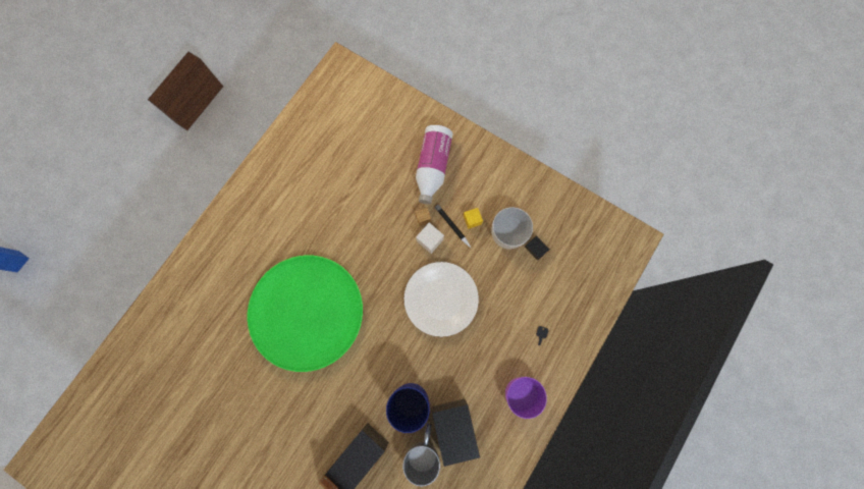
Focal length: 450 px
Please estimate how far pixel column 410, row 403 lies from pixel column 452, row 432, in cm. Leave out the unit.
13
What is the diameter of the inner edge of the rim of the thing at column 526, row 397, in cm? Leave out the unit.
8
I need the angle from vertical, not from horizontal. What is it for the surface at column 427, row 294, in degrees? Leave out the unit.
89
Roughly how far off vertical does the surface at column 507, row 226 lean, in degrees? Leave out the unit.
90
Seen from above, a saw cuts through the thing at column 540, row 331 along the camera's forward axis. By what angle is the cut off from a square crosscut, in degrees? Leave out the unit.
71
